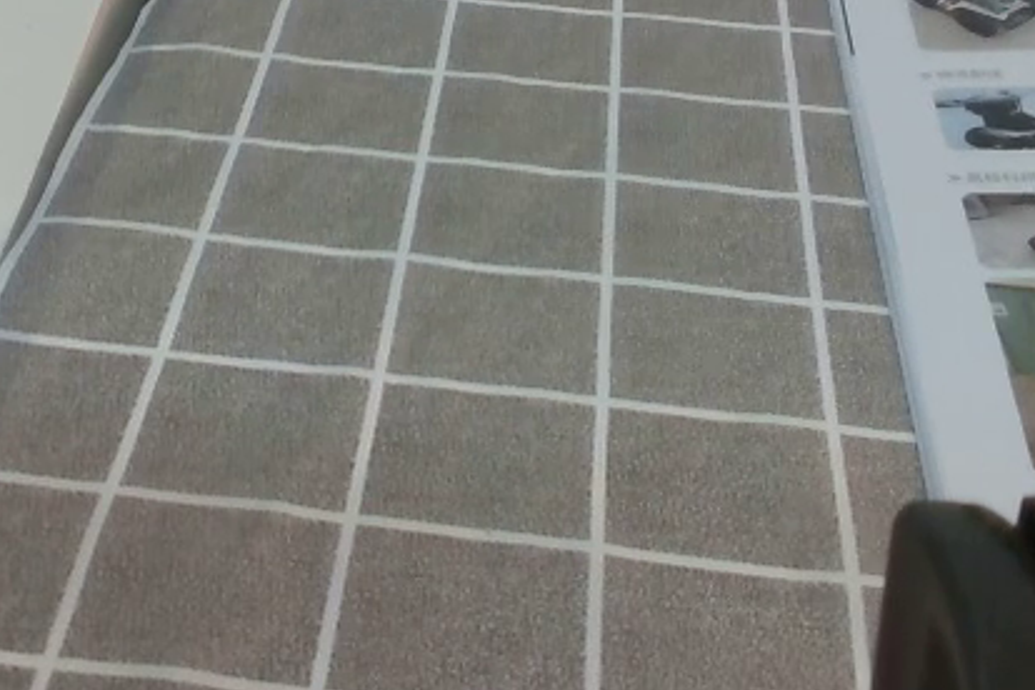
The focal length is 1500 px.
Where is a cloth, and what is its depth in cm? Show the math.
Pixel: (448, 241)
Edge pixels: (56, 172), (915, 472)
Size in the image = sqrt((915 - 56)^2 + (472 - 172)^2) = 910 px
Real size ≈ 21.5 cm
Distance from the camera = focal length * real size / size in the image = 1500 * 21.5 / 910 = 35.4 cm
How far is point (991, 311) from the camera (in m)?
0.34
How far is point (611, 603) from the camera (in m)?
0.28
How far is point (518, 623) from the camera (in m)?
0.28
